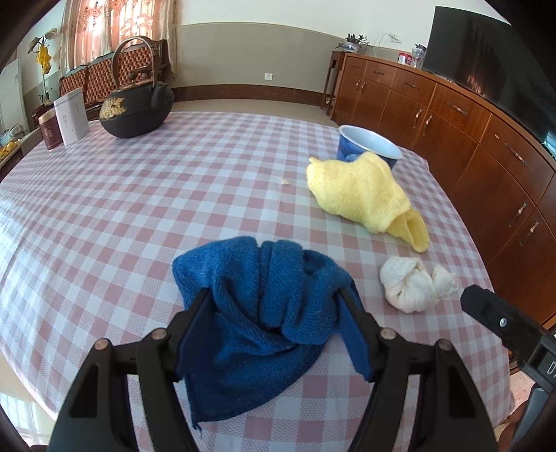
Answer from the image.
Taking point x=225, y=410 as the closer one, how much farther is the kettle located at x=136, y=104? Reply in plain English.
From the camera, the kettle located at x=136, y=104 is more distant than point x=225, y=410 by 6.1 in.
How far does the camera sit from point x=294, y=208? Reply in plain English.
The depth of point x=294, y=208 is 7.7 in.
Estimate the depth separation of point x=411, y=96 relative to point x=163, y=176. Reply in plain English.
Along the optical axis, point x=411, y=96 is offset behind point x=163, y=176 by 24.5 in.
Which of point x=127, y=271 and point x=105, y=209 is at the greater distance from the camera? Reply in plain English.
Of point x=127, y=271 and point x=105, y=209, the one with the larger depth is point x=105, y=209.
Let me know the depth of point x=414, y=247. Reply in plain English.
Point x=414, y=247 sits 6.8 in from the camera.
Please estimate how far the kettle located at x=136, y=104 lies from point x=127, y=271. Reply in plain English.
The direct distance between the kettle located at x=136, y=104 and point x=127, y=271 works out to 11.0 in.
